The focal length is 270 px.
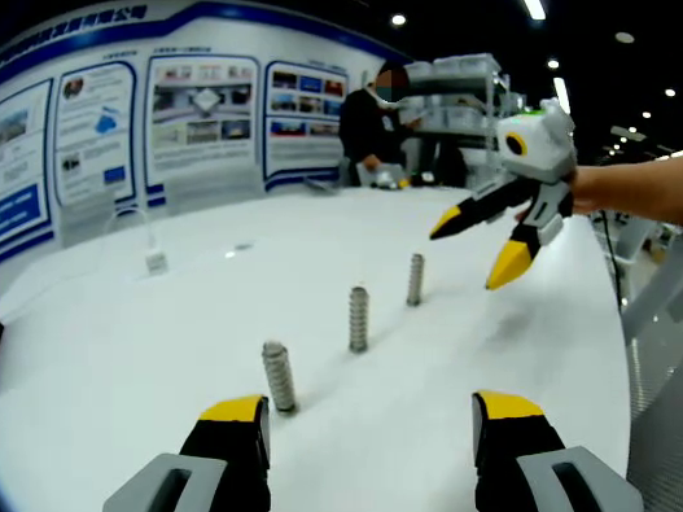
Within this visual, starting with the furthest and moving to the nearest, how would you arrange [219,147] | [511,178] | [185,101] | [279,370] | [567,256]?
[219,147]
[185,101]
[567,256]
[511,178]
[279,370]

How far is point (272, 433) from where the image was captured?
14.6 centimetres

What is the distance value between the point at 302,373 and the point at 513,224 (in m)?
0.779

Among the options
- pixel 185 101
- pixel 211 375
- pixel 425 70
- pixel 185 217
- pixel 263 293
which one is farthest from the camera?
pixel 425 70

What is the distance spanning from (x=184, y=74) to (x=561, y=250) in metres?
2.410

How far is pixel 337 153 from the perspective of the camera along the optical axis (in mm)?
2712

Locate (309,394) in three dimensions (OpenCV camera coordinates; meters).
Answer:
(-0.025, 0.100, 0.180)

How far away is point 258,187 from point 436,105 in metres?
2.399

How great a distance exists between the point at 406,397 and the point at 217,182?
3.554ft

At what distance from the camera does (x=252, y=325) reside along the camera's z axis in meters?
0.263

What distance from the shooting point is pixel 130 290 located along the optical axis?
32.5 centimetres

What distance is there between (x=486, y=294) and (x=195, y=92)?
2.260 meters

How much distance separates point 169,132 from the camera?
5.219ft

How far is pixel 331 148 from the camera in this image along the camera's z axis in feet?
8.668

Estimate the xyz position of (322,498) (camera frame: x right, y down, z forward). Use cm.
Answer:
(-1.4, 12.8, 10.4)

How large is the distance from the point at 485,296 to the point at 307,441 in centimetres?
27.1

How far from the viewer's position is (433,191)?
1.374m

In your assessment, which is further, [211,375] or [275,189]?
[275,189]

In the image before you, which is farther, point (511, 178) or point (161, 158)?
point (161, 158)

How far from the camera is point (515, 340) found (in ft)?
0.727

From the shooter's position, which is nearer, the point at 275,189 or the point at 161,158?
the point at 161,158

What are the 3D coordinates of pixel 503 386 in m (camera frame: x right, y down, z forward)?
(0.125, 0.102, 0.170)

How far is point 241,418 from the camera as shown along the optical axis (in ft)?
0.271
